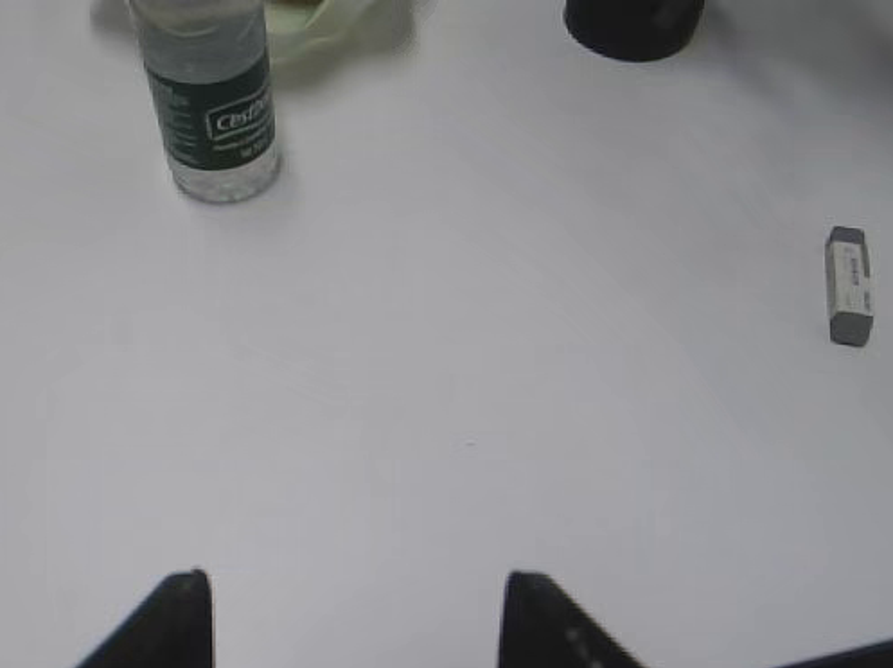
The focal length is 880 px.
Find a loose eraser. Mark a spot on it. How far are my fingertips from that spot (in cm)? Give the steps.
Where the fingertips would meet: pixel (354, 660), depth: about 12.0 cm
Loose eraser: pixel (850, 286), depth: about 41.8 cm
Forward = object depth - fingertip depth = 41.8 - 12.0 = 29.8 cm
Right of the fingertips: about 23.9 cm
Down from the fingertips: about -8.8 cm
Distance = sqrt(forward^2 + right^2 + down^2) = sqrt(29.8^2 + 23.9^2 + (-8.8)^2) = 39.2 cm
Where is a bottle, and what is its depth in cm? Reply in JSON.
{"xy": [212, 108], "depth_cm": 41.1}
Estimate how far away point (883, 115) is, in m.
0.494
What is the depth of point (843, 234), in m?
0.436
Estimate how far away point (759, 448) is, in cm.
38.4
